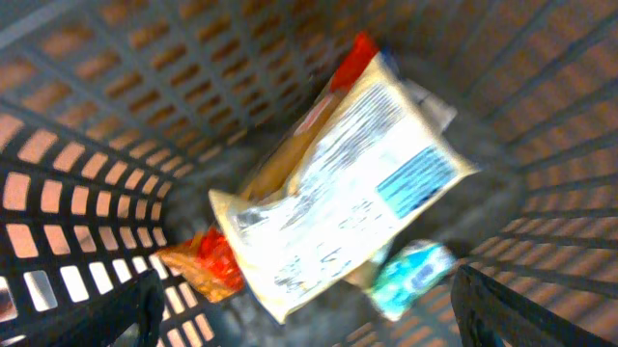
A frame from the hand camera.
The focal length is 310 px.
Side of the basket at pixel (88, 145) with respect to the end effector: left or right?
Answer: Left
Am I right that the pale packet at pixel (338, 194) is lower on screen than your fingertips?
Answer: No
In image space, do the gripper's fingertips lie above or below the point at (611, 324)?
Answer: Above
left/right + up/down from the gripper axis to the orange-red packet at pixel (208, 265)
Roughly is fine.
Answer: Left 9 cm, then down 12 cm
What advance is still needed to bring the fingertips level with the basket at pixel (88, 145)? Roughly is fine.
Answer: 15 cm
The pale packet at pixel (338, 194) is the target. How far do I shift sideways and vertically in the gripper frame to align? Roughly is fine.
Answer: Right 2 cm, then down 5 cm
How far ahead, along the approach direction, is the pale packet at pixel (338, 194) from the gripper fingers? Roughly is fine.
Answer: 15 cm
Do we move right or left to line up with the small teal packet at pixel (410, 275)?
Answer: Right
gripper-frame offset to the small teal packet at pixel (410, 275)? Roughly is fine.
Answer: Right 9 cm, then down 12 cm, then forward 13 cm
